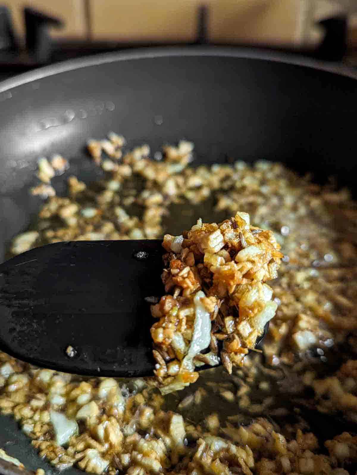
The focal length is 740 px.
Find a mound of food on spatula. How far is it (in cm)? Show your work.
Pixel: (212, 297)
Opposite edges: (167, 393), (248, 215)
Size in the image = √((248 − 167)² + (393 − 215)²) = 196 px
Physical size ≈ 6.2 cm
Depth = focal length × physical size ÷ size in the image = 740 × 6.2 ÷ 196 = 23.4 cm
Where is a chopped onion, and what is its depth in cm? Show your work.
Pixel: (198, 333)
Opposite edges: (191, 370), (203, 292)
Size in the image = √((203 − 191)² + (370 − 292)²) = 79 px
Physical size ≈ 2.5 cm
Depth = focal length × physical size ÷ size in the image = 740 × 2.5 ÷ 79 = 23.4 cm
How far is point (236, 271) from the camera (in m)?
0.230
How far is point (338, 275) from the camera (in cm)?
30.2
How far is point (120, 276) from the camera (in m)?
0.253
